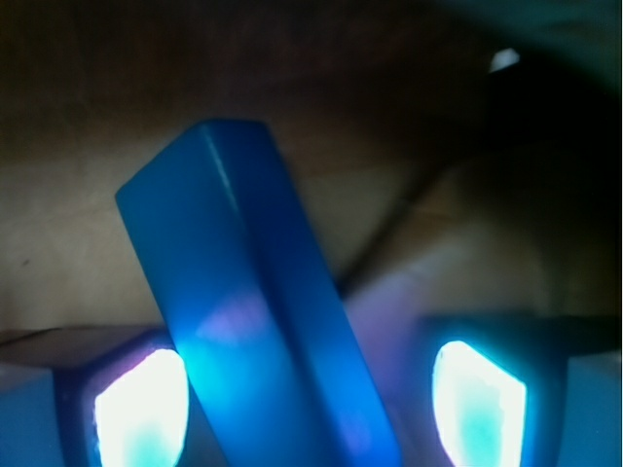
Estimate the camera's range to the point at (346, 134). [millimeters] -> 100 millimeters
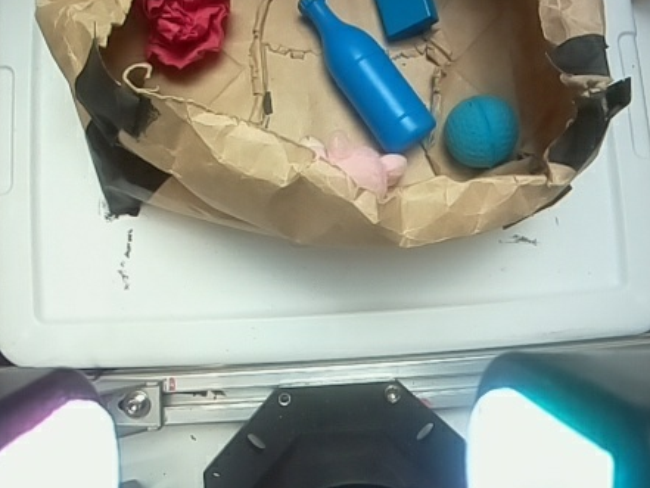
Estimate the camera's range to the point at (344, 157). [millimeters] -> 281 millimeters
